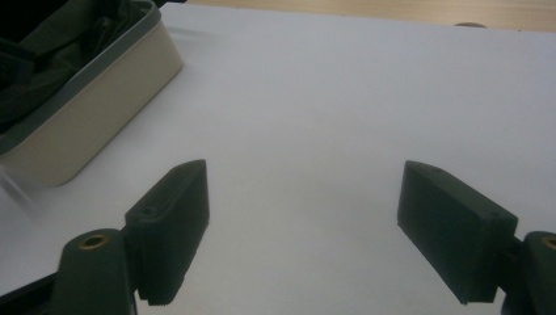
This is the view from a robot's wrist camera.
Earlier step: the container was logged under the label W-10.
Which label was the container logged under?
W-10
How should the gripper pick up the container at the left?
Grip it firmly by the rim and keep it level so the contents don't spill.
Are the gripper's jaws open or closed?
The jaws are open, with a wide gap between them.
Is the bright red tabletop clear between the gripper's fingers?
It's clear, but the tabletop is white.
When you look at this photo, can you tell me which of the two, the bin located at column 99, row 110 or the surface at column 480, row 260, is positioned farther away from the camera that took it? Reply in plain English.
I'd go with the bin located at column 99, row 110.
